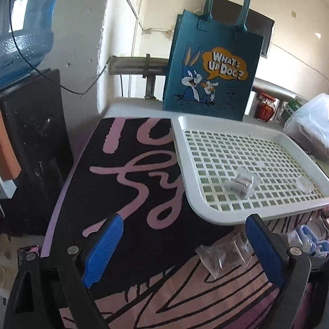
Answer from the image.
What's the depth to the blue cartoon tote bag seen at x=209, y=75?
Answer: 413 mm
Need to know how much deeper the spot at pixel x=283, y=74 is than the spot at pixel x=189, y=126.
Answer: 1017 mm
Is the spot at pixel x=162, y=202 or the spot at pixel x=103, y=57 the nearer one?
Answer: the spot at pixel x=162, y=202
Hey, which is nearer the camera, the spot at pixel x=194, y=153 or the spot at pixel x=218, y=180?
Answer: the spot at pixel x=218, y=180
How far into the scene is the spot at pixel x=262, y=292, counting from the camera?
Answer: 111 mm
Distance, the blue cartoon tote bag seen at x=209, y=75 to the spot at pixel x=189, y=126?
Answer: 199 mm
